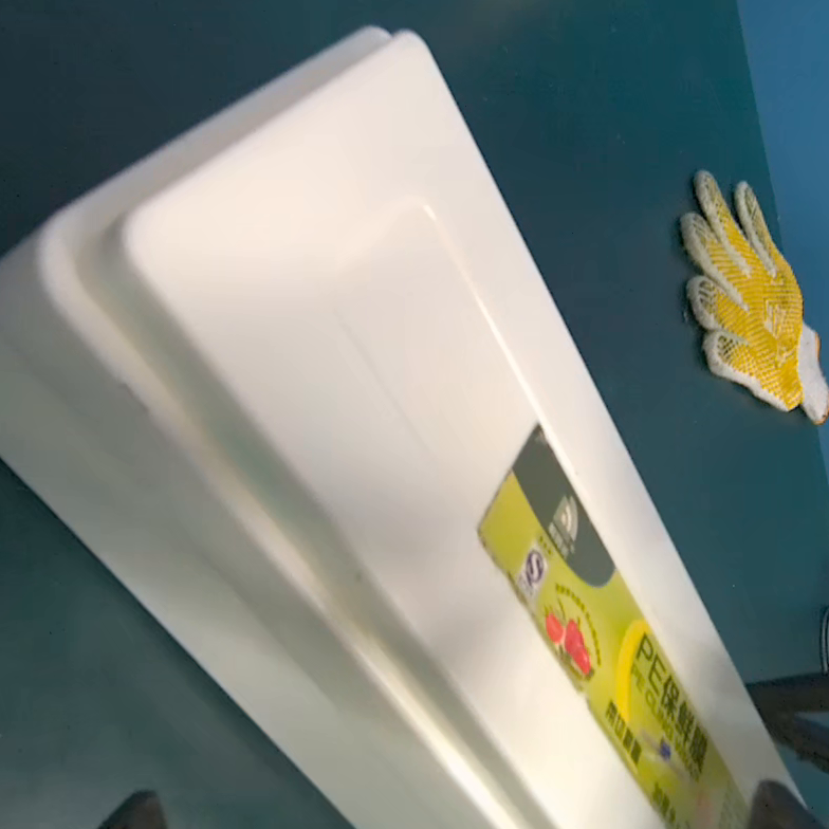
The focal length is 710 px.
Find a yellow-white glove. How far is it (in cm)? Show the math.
Pixel: (743, 294)
Endpoints: (696, 177), (786, 411)
Span in the image = √((786 − 696)² + (411 − 177)²) = 251 px
True span ≈ 16.9 cm
Depth = focal length × true span ÷ span in the image = 710 × 16.9 ÷ 251 = 47.8 cm
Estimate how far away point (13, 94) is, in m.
0.162
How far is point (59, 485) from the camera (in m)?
0.146
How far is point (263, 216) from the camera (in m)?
0.106
